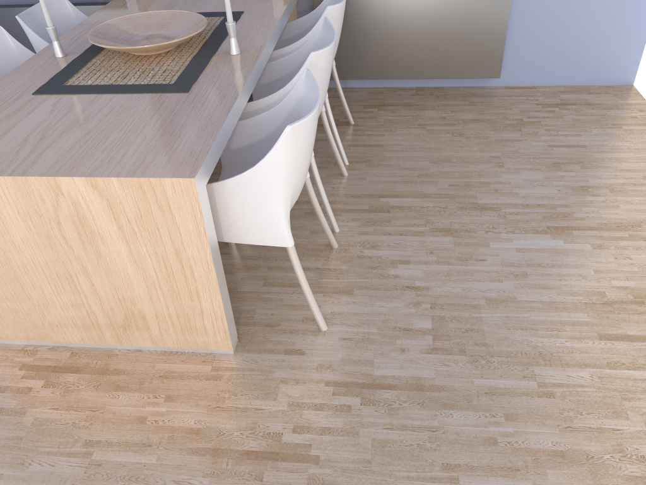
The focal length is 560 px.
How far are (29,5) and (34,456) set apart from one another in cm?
307

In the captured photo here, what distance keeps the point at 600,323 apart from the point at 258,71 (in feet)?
5.23

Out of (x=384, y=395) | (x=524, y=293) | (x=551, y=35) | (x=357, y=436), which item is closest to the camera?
(x=357, y=436)

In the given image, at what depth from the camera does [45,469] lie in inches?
64.9

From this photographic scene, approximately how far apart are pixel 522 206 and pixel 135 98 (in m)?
1.72

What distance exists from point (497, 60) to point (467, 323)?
6.92 ft

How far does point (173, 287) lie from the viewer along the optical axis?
5.87ft

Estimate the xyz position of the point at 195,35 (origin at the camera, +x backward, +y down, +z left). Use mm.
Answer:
(-2498, -922, 570)

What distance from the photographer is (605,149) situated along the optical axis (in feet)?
9.66

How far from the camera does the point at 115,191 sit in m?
1.58

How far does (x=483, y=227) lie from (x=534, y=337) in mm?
648

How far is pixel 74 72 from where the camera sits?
220 cm

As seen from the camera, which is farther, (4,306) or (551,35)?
(551,35)

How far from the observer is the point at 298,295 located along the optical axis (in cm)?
218

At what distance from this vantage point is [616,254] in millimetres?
2274

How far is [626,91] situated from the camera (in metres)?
3.49

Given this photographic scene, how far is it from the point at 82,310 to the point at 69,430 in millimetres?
388

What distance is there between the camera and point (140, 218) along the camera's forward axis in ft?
5.34

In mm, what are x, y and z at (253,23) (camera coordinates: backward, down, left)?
(-2602, -1017, 324)

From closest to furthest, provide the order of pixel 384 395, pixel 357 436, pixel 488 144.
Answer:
pixel 357 436, pixel 384 395, pixel 488 144

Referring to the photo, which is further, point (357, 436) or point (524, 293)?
point (524, 293)

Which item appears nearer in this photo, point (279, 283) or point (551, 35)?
point (279, 283)

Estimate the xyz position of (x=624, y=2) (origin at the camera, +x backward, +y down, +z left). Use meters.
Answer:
(-3.27, -1.40, -1.76)
